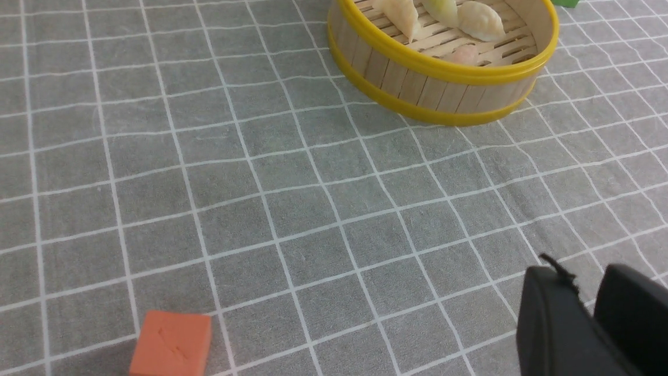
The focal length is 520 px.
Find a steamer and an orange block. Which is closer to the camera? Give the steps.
Steamer: pixel (431, 90), depth ≈ 46.1 cm
Orange block: pixel (170, 343), depth ≈ 29.0 cm
Depths: 29.0 < 46.1
Closer to the camera: orange block
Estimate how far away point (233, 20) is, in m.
0.523
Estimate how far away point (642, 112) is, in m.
0.585
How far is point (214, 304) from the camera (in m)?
0.344
